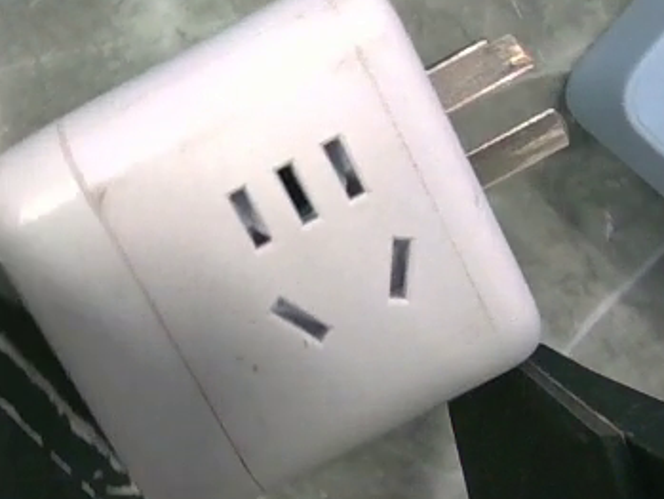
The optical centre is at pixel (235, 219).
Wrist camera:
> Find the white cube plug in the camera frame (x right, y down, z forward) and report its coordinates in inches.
0.1, 0.1, 3.9
